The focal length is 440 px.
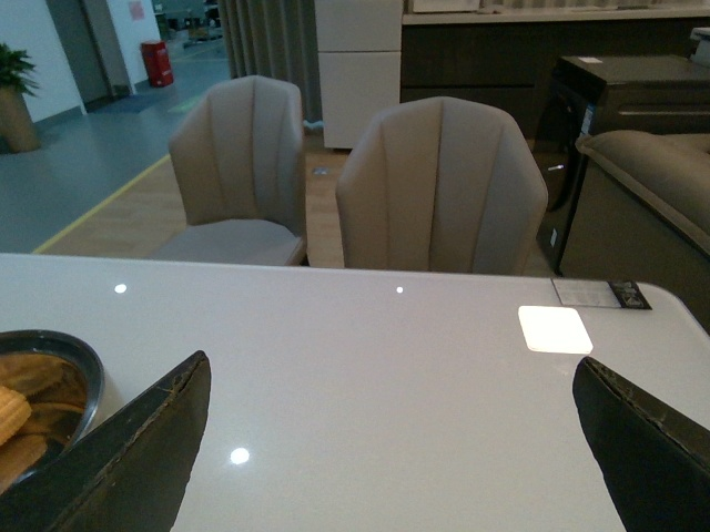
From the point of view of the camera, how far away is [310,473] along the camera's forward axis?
0.464m

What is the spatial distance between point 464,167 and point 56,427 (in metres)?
0.863

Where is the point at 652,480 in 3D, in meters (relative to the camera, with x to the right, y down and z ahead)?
(0.052, 0.037, 0.077)

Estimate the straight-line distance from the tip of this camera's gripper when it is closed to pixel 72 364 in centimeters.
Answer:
42.7

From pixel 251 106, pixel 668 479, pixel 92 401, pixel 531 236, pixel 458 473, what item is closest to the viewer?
pixel 668 479

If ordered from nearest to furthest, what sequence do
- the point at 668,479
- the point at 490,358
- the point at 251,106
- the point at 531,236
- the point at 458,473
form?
the point at 668,479, the point at 458,473, the point at 490,358, the point at 531,236, the point at 251,106

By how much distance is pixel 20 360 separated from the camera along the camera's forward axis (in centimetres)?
43.9

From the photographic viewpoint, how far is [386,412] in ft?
1.763

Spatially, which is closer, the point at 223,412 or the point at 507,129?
the point at 223,412

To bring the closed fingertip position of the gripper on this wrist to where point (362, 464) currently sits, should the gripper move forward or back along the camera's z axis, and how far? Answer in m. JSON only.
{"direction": "forward", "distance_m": 0.374}

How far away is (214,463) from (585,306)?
0.592 metres

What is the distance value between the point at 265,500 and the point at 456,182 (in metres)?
0.774

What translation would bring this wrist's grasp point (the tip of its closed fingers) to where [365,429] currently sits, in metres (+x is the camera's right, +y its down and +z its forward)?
(0.004, 0.163, 0.416)

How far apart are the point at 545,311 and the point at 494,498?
1.130 feet

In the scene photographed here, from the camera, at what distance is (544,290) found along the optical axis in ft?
2.459

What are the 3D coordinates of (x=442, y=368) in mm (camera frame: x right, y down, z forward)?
(118, 132, 600)

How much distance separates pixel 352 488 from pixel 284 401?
14.4cm

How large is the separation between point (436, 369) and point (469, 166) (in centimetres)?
55.0

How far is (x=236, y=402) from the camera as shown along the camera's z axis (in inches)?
21.62

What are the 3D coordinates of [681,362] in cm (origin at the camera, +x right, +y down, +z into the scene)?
(45.0, 12.7, 60.3)

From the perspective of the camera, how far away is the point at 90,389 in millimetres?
379

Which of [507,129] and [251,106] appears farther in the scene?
[251,106]

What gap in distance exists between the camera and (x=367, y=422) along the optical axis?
0.524 m

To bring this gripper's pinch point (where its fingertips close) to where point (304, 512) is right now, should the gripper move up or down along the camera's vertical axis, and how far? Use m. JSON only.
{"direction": "down", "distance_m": 0.213}

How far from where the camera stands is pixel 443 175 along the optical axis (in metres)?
1.005

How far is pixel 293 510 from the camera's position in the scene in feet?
1.412

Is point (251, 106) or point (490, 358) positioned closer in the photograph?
point (490, 358)
